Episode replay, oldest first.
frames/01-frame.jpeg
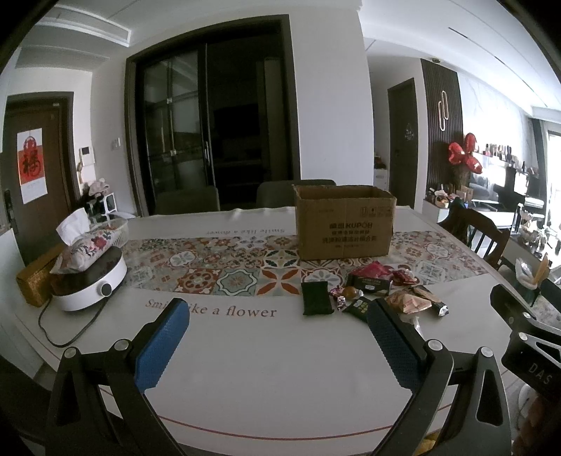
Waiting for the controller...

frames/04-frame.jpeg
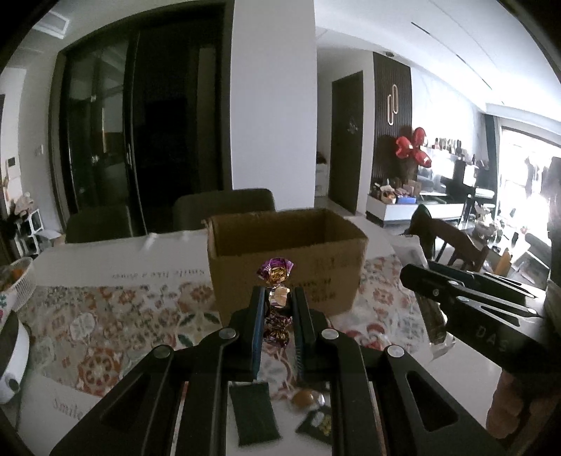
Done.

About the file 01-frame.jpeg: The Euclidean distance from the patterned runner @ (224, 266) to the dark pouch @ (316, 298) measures 247mm.
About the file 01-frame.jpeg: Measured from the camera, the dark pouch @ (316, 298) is 373mm away.
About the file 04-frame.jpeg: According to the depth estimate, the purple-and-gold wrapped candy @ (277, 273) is 136mm from the camera.
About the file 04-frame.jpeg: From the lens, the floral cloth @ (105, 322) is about 304mm away.
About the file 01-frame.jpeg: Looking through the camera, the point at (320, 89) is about 1317mm away.
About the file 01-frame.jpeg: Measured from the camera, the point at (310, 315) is 347mm away.
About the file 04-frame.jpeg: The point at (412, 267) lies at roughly 142mm from the camera.
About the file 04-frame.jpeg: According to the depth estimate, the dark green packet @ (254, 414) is 196mm from the camera.
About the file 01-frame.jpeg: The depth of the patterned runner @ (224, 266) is 513mm.
